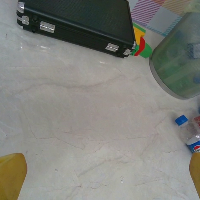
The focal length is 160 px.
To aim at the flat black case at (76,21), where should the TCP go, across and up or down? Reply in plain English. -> The offset is 7.1 centimeters to the left and 7.2 centimeters up.
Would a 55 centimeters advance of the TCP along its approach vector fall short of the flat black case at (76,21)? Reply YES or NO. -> NO.
